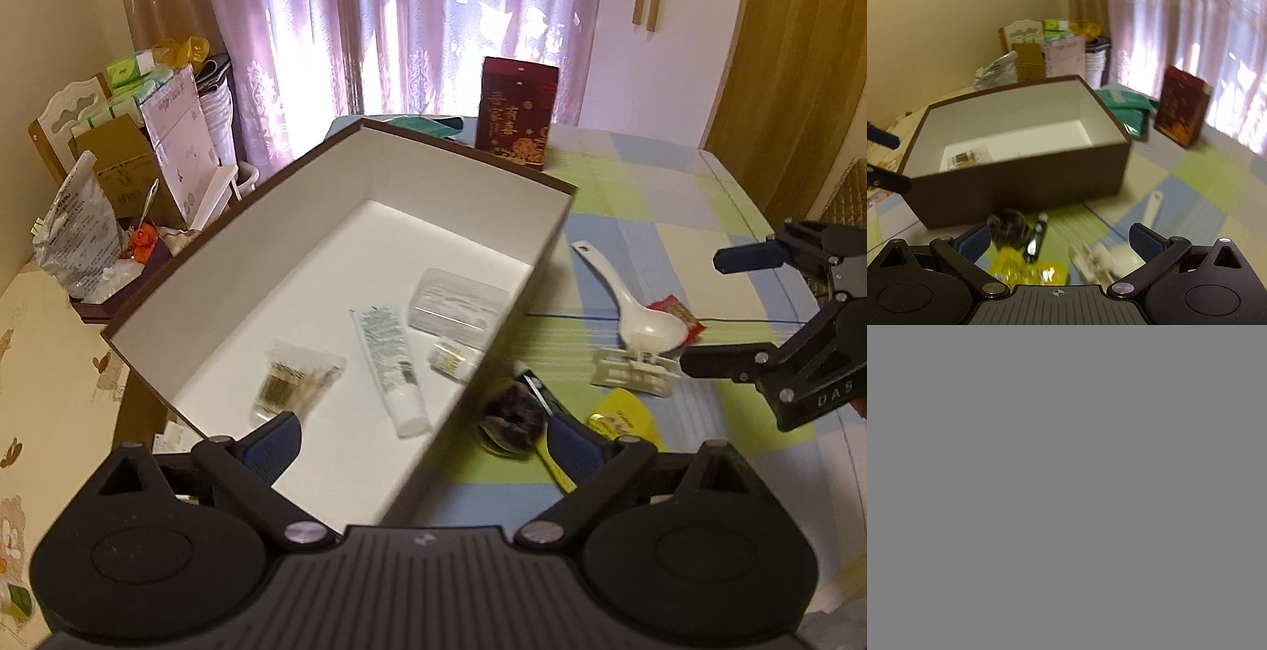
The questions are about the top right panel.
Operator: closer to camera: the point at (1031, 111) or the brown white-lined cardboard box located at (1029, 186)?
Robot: the brown white-lined cardboard box located at (1029, 186)
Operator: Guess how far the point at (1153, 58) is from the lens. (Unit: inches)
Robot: about 52.0 inches
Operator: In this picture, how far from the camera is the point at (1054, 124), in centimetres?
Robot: about 51.9 centimetres
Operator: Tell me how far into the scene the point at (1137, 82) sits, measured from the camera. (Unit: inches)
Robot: about 61.8 inches
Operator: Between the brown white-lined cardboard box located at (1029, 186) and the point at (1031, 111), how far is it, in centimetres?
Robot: about 24.2 centimetres
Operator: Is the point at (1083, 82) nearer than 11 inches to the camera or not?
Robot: no
